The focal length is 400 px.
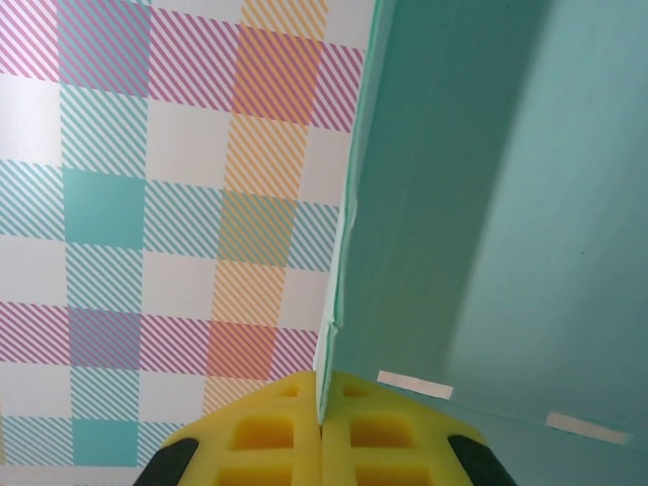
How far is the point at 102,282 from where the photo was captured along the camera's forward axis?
485 millimetres

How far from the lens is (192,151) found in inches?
17.48

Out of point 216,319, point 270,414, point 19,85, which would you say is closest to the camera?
point 270,414

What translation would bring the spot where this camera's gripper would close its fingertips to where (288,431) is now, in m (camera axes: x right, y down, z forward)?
(-0.006, -0.001, -0.021)

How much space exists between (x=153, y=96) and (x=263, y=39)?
0.432 ft

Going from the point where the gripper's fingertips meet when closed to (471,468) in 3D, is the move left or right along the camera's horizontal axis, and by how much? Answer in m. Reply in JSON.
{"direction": "right", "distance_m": 0.021}

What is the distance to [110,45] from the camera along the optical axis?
1.313 feet

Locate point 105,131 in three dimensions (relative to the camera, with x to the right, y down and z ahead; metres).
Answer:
(-0.230, -0.123, 0.427)

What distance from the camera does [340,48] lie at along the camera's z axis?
0.42 m

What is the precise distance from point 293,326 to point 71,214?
0.984 feet

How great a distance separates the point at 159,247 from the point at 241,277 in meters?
0.10

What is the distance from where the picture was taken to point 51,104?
41.3cm

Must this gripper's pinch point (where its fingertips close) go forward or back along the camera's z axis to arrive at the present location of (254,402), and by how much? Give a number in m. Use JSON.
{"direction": "back", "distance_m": 0.018}

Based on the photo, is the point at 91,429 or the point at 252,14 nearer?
the point at 252,14

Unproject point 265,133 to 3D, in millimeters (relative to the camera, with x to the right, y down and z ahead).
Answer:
(-59, -125, 446)

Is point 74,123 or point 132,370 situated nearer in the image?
point 74,123

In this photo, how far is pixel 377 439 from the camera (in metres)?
0.07

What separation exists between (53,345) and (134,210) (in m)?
0.22

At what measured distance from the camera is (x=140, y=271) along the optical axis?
48.5 cm

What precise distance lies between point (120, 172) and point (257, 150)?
0.15 metres

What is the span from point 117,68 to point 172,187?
133mm

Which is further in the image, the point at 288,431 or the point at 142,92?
the point at 142,92

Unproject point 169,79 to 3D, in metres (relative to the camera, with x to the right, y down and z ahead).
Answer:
(-0.157, -0.174, 0.417)

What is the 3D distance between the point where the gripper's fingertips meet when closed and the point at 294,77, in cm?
40.1

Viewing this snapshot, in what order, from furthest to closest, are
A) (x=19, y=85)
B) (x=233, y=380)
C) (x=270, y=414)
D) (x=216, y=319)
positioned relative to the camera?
(x=233, y=380), (x=216, y=319), (x=19, y=85), (x=270, y=414)

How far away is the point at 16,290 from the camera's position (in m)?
0.47

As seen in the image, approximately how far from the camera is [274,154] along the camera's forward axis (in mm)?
455
